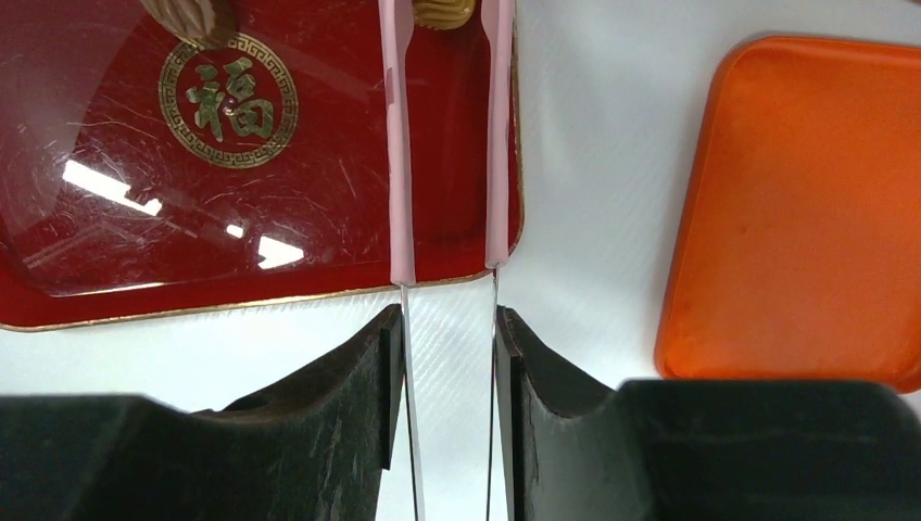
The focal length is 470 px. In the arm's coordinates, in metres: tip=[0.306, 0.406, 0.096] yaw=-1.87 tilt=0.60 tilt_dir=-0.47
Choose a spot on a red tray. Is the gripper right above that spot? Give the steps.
Red tray: pixel (187, 203)
Spot straight below the gripper: (438, 250)
Error right in the picture: about -0.109 m
Error up in the picture: about 0.025 m
Picture right, in the arm's axes = (cos(yaw), sin(yaw)) = (cos(-1.87), sin(-1.87)) = (-0.295, -0.956)
Picture up, in the arm's axes = (-sin(yaw), cos(yaw)) = (0.956, -0.295)
Move = error right * picture right + error up * picture up = -0.109 * (-0.295, -0.956) + 0.025 * (0.956, -0.295) = (0.056, 0.097) m
New position = tip + move = (0.306, 0.406) + (0.056, 0.097) = (0.362, 0.503) m
Distance to move = sqrt(0.056^2 + 0.097^2) = 0.112 m
Lined up (within 0.02 m)? 0.112 >= 0.02, so no
